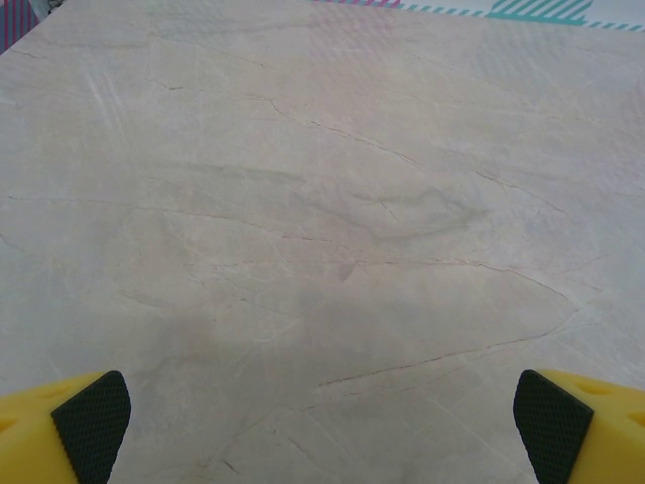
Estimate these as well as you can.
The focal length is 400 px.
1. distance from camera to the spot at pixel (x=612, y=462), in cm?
From the lens, the spot at pixel (x=612, y=462) is about 6.5 cm away.
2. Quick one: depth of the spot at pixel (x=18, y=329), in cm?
From where the picture was taken, the spot at pixel (x=18, y=329) is about 15.7 cm away.
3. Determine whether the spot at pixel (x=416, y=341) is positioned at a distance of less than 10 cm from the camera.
no
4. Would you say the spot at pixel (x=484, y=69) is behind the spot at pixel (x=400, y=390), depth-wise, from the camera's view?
yes
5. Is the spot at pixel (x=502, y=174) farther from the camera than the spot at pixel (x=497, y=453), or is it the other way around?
Between the spot at pixel (x=502, y=174) and the spot at pixel (x=497, y=453), the more distant from the lens is the spot at pixel (x=502, y=174).
